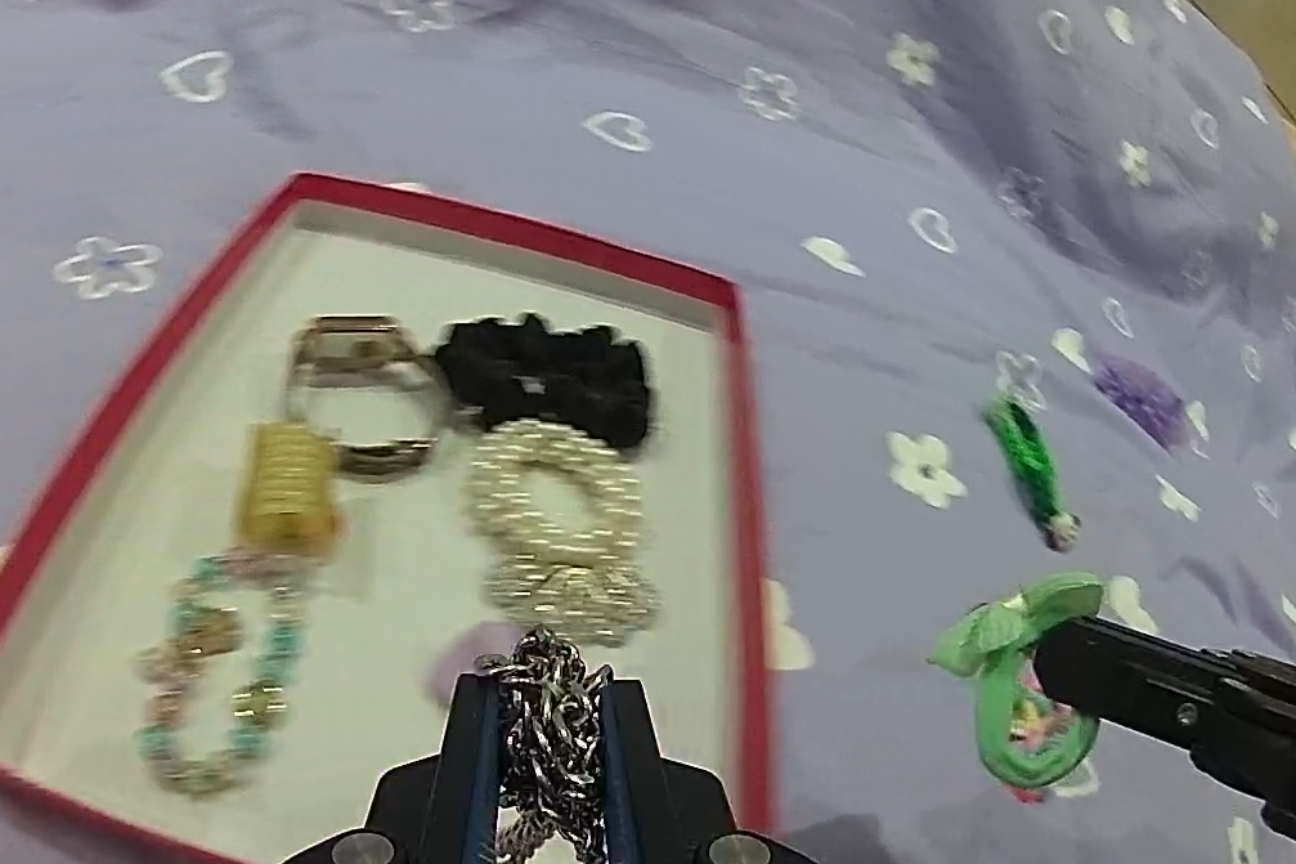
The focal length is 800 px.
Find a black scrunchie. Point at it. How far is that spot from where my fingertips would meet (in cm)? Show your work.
Where the fingertips would meet: pixel (545, 709), depth: about 13.1 cm
Black scrunchie: pixel (586, 377), depth: about 30.4 cm
Ahead = object depth - fingertip depth = 30.4 - 13.1 = 17.3 cm
Right of the fingertips: about 1.5 cm
Down from the fingertips: about -8.3 cm
Distance = sqrt(ahead^2 + right^2 + down^2) = sqrt(17.3^2 + 1.5^2 + (-8.3)^2) = 19.2 cm
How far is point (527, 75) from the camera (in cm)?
42.4
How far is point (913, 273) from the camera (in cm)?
44.9
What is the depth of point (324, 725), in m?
0.205
